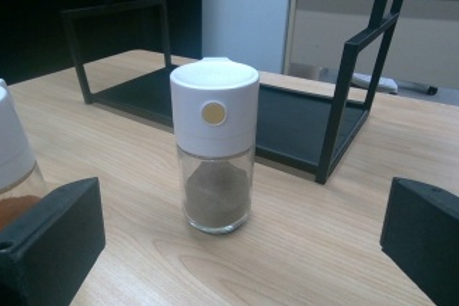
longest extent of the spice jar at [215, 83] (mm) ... 148
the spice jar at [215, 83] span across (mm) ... 59
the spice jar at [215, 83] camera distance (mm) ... 205
